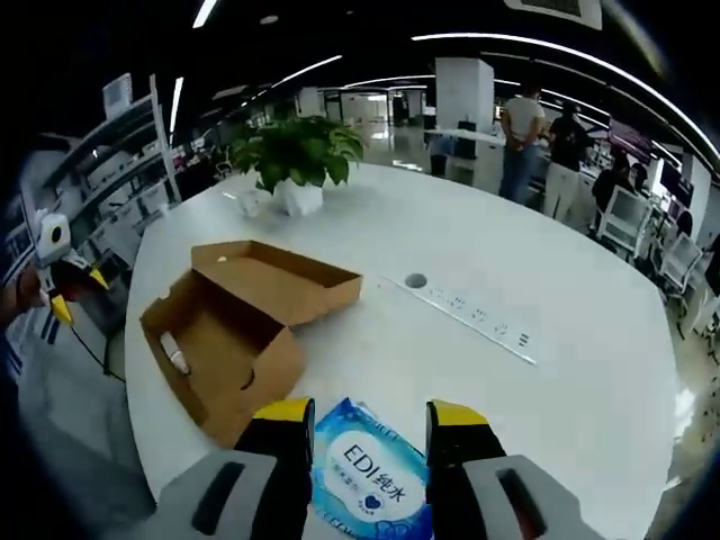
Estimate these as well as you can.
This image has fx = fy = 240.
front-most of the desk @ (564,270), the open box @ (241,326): The open box.
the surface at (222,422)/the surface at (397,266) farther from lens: The surface at (397,266).
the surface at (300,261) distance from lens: 42.9 centimeters.
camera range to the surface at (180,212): 98.4 centimeters.
